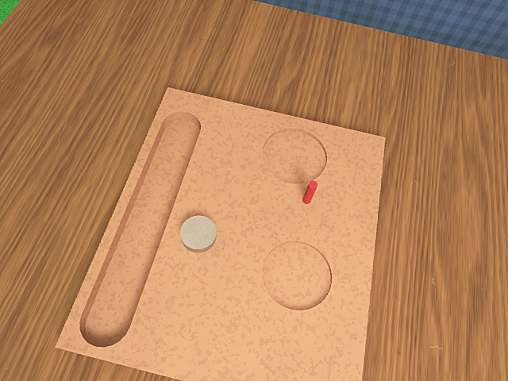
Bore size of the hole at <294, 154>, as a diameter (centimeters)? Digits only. 5.0
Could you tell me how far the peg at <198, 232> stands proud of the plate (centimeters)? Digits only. 0.7
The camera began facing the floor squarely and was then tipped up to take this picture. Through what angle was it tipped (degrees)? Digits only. 27
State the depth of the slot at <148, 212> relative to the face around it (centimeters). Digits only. 1.2
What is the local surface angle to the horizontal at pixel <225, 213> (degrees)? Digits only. 0
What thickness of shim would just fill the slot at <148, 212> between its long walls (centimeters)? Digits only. 3.0
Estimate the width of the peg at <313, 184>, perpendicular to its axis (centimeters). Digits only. 0.6
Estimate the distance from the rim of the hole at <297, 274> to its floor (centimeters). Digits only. 0.3
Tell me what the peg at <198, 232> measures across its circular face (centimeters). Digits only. 2.4
